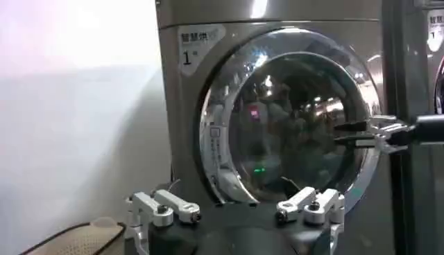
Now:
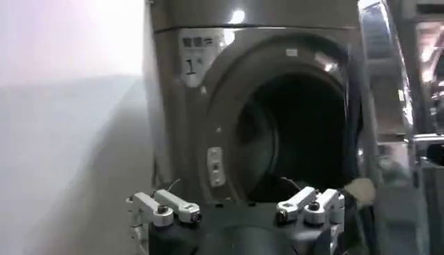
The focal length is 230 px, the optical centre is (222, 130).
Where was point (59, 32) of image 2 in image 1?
[96, 25]
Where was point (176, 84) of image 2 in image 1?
[176, 72]
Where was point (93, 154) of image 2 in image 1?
[122, 131]
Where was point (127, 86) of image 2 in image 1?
[152, 72]
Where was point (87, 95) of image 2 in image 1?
[118, 80]
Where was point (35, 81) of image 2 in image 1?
[77, 68]
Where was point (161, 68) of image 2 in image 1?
[164, 59]
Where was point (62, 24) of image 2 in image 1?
[98, 18]
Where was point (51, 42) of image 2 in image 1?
[90, 34]
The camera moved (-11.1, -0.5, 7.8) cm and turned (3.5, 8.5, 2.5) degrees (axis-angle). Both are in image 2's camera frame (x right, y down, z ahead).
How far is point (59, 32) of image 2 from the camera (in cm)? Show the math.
In image 1: (96, 25)
Lens distortion: small
With the camera's turn undone = (96, 25) rotated by (-3.5, -8.5, -2.5) degrees = (47, 39)
Disparity in x = 47 − 59 = -12 px
Pixels from centre = 47 − 222 = -175 px
Depth = (focal length × move right − pixels from centre × move ahead) / disparity = (230 × (-11.1) − (-175) × 7.8) / (-12) = (-2553 − (-1365)) / (-12) = -1188 / (-12) = 99.0 cm
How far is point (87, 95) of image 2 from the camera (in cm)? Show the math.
In image 1: (118, 80)
Lens distortion: small
With the camera's turn undone = (118, 80) rotated by (-3.5, -8.5, -2.5) degrees = (73, 97)
Disparity in x = 73 − 87 = -14 px
Pixels from centre = 73 − 222 = -149 px
Depth = (focal length × move right − pixels from centre × move ahead) / disparity = (230 × (-11.1) − (-149) × 7.8) / (-14) = (-2553 − (-1162.2)) / (-14) = -1390.8 / (-14) = 99.3 cm
